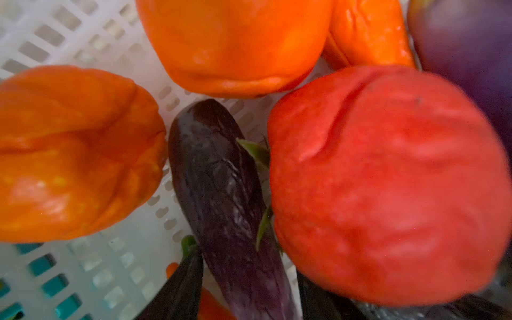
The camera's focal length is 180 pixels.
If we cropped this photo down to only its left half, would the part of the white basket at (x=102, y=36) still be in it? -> yes
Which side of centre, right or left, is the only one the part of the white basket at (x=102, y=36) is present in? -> left
